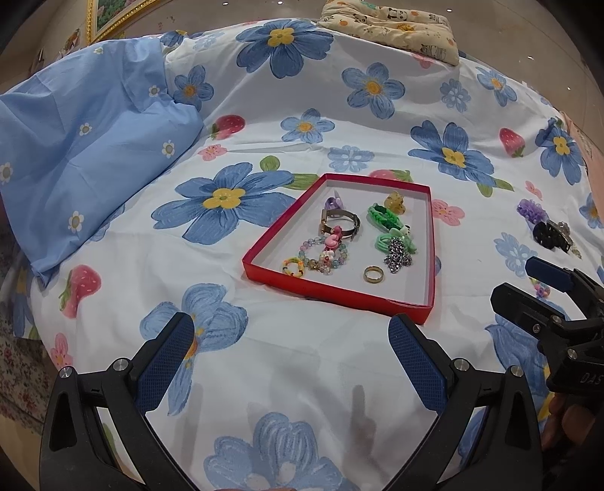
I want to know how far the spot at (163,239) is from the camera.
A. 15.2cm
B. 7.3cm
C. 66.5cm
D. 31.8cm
D. 31.8cm
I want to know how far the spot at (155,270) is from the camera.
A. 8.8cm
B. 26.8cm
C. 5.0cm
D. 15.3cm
B. 26.8cm
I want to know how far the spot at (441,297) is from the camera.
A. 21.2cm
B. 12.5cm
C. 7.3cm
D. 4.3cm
A. 21.2cm
